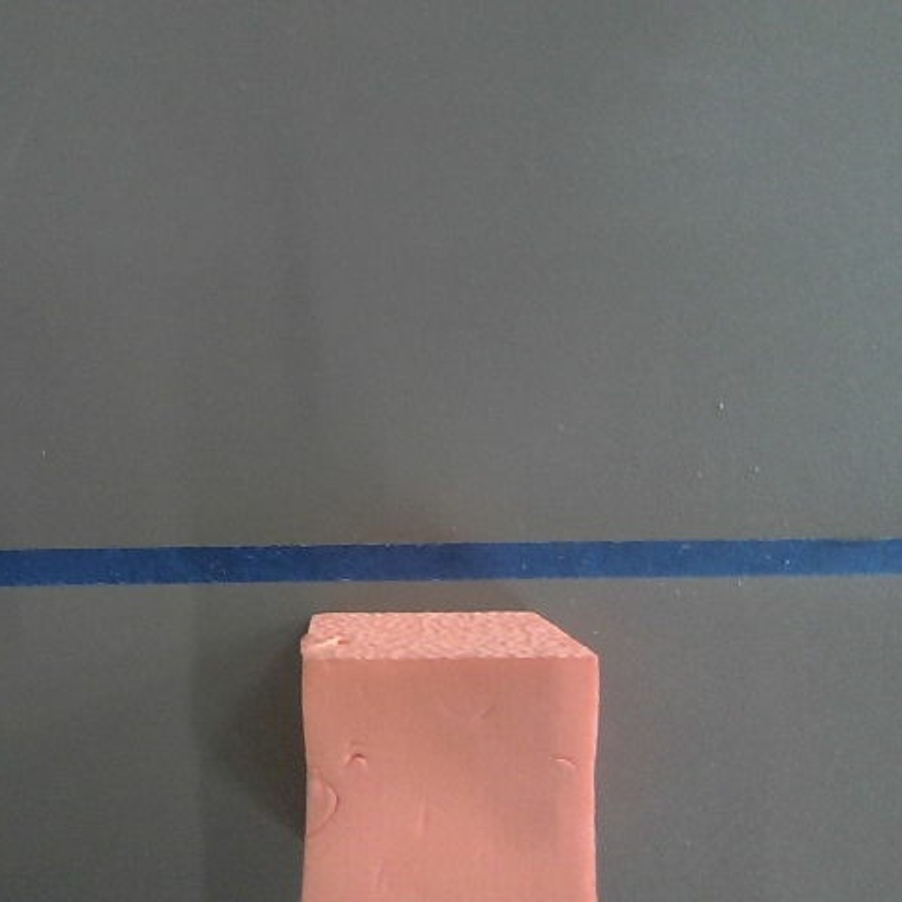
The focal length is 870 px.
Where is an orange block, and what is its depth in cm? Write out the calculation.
Location: (453, 722)
Edges: (307, 757), (594, 757)
Size in the image = 594 − 307 = 287 px
True size ≈ 5.8 cm
Depth = focal length × true size ÷ size in the image = 870 × 5.8 ÷ 287 = 17.6 cm
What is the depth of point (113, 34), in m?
0.24
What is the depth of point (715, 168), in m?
0.24
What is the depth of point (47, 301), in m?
0.24
